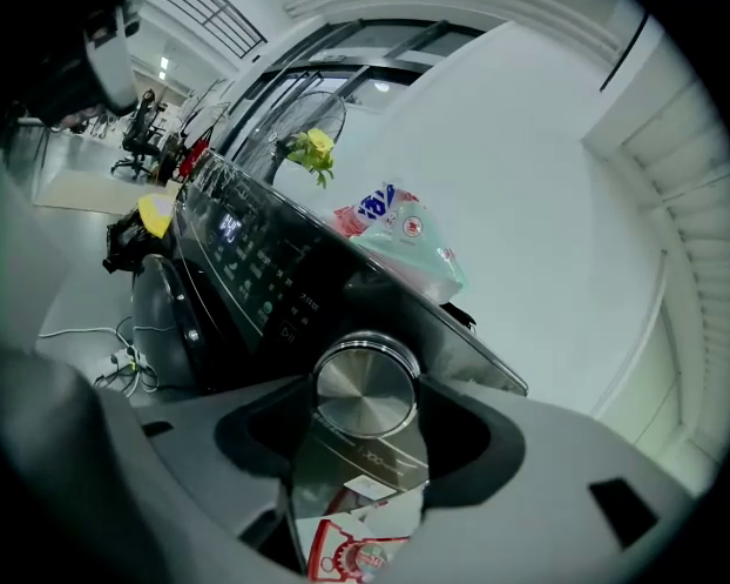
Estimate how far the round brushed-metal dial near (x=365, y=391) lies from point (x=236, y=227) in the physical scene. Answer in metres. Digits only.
0.170
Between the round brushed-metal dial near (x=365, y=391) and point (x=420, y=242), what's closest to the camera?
round brushed-metal dial near (x=365, y=391)
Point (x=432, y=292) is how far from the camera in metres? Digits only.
0.241
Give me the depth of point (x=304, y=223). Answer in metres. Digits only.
0.119
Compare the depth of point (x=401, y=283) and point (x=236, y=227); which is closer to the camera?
point (x=401, y=283)
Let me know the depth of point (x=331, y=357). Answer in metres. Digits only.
0.094
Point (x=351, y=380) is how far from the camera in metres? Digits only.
0.091
